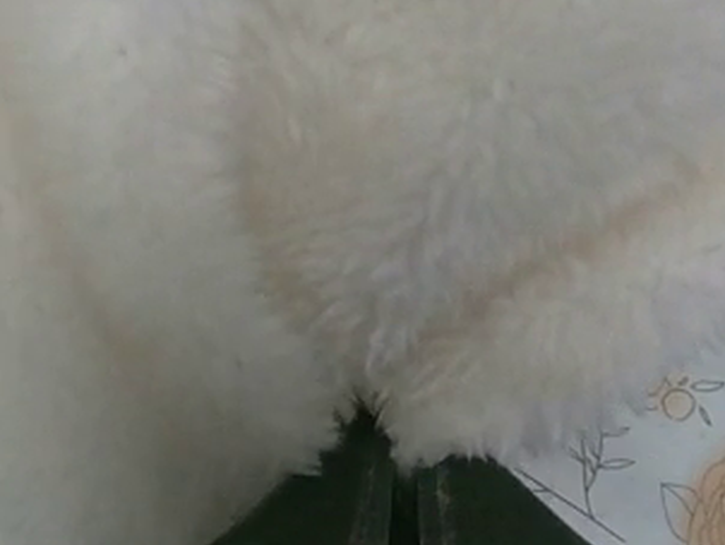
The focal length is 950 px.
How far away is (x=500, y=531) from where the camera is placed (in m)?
0.09

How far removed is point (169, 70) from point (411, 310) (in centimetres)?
4.3

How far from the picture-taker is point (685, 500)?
0.24 meters

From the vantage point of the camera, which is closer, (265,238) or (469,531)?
(469,531)

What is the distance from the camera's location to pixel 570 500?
9.52 inches

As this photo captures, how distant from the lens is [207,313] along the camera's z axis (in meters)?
0.12

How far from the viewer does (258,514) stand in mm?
91

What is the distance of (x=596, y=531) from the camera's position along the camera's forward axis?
9.50 inches

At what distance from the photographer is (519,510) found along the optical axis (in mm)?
91

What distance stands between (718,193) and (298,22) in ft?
0.18

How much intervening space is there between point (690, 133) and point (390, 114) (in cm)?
3.5

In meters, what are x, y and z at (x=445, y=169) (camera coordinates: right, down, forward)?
(0.010, -0.012, 0.109)

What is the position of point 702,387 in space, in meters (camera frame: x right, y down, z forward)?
(0.087, 0.029, 0.236)

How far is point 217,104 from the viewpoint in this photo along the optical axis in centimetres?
11.7

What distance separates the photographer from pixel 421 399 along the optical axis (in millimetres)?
105

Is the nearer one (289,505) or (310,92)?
(289,505)

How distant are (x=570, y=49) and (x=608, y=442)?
154 millimetres

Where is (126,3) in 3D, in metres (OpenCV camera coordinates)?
(-0.029, -0.033, 0.118)
